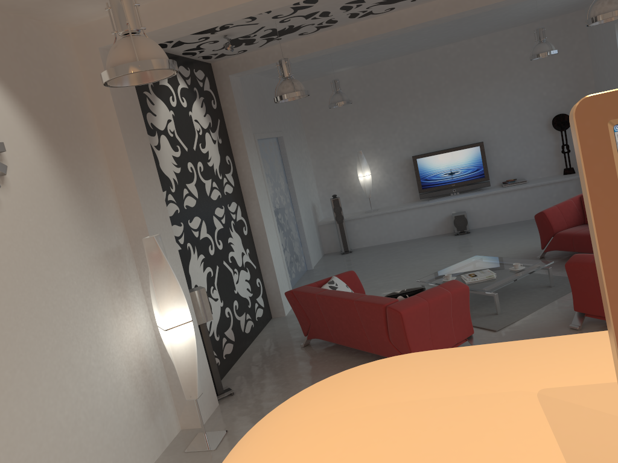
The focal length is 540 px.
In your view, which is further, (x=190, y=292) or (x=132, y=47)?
(x=190, y=292)

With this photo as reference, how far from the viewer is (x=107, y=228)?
426cm

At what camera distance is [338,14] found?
5767 millimetres

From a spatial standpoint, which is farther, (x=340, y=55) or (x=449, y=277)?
(x=340, y=55)

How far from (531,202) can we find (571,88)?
2.24m

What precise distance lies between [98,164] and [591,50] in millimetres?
8998

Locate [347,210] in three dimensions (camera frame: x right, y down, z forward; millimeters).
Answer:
(808, -452, 11290)

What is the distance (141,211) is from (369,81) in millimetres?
7326

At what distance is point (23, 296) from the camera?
3.33 meters

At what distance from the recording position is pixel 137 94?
198 inches

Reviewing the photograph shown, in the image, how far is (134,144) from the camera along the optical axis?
4479 millimetres

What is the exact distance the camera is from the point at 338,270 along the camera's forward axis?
30.6 ft

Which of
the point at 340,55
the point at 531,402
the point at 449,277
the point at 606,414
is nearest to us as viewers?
the point at 606,414

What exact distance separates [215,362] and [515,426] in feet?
15.4

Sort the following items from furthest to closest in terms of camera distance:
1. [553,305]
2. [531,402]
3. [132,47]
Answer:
[553,305]
[132,47]
[531,402]

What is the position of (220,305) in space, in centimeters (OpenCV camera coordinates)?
(-98, 83, 596)

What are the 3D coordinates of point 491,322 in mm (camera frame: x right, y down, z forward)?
(1899, 951, 5566)

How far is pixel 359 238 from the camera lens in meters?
10.7

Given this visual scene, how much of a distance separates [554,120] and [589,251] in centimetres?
411

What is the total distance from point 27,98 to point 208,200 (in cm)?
264

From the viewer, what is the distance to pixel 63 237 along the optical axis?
3764 millimetres

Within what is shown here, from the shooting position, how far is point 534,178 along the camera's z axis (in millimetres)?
10339

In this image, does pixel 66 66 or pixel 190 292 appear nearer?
pixel 66 66
